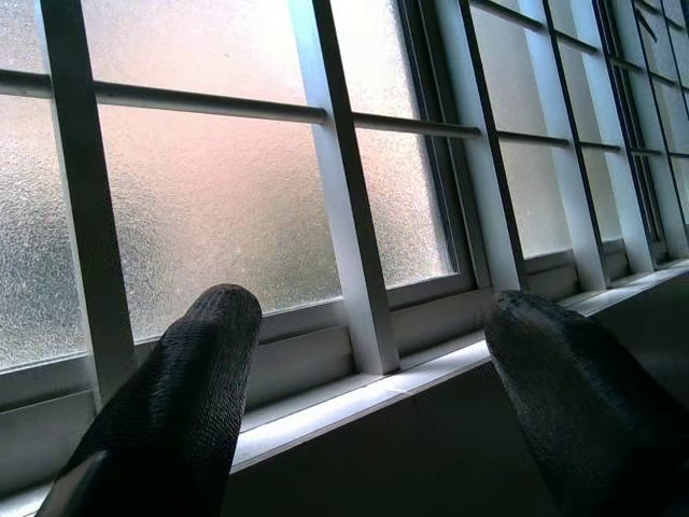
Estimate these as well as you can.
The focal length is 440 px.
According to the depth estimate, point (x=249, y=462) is 0.21 m from the camera.
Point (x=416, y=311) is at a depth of 0.41 m.
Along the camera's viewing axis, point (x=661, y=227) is 0.86 m out.
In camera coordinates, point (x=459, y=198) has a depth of 0.48 m.
